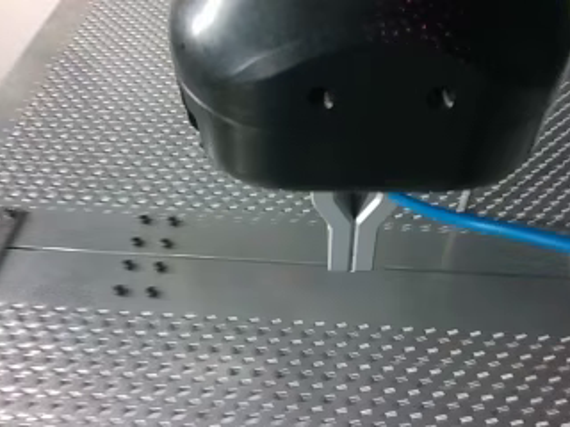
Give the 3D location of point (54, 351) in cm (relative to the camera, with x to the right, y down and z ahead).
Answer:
(-20.1, 12.1, 48.2)

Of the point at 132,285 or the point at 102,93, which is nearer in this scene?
the point at 132,285

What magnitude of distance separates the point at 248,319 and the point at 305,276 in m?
0.071

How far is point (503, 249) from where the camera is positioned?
1.771 feet

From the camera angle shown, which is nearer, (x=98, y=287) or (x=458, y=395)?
(x=458, y=395)

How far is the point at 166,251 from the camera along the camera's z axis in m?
0.553

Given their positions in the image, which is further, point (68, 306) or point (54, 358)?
point (68, 306)

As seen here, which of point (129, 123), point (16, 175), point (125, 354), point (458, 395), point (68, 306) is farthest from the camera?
point (129, 123)

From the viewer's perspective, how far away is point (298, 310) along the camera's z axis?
19.69 inches

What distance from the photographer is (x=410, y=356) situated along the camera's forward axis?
0.464 m

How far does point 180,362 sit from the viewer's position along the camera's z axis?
469 mm

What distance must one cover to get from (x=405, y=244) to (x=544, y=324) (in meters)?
0.149

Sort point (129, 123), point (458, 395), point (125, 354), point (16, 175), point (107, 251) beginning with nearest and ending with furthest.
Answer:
point (458, 395) → point (125, 354) → point (107, 251) → point (16, 175) → point (129, 123)

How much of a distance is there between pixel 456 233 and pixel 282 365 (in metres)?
0.232

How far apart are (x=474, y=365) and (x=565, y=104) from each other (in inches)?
16.52

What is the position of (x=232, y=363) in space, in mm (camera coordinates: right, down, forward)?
(-45, 130, 466)

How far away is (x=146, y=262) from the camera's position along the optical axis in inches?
21.43

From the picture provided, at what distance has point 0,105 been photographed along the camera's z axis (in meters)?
0.722

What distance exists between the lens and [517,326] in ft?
1.573

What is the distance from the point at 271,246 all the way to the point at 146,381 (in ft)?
0.578

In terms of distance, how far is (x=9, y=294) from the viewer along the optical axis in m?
0.524

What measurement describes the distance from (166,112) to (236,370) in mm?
373

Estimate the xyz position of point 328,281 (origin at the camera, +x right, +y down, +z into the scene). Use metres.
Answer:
(0.042, 0.067, 0.521)
